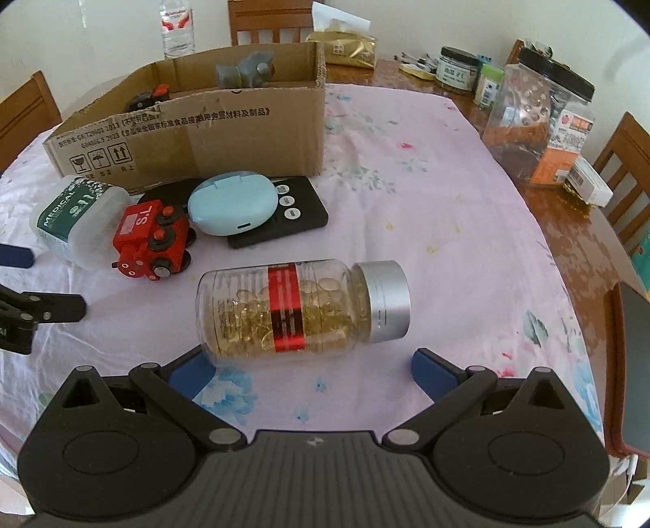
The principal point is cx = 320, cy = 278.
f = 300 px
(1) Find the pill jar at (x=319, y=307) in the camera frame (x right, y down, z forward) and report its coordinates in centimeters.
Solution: (0.2, 1.1, 11.5)
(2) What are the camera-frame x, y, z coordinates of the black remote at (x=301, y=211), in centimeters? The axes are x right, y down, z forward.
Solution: (-0.9, -4.5, 19.9)
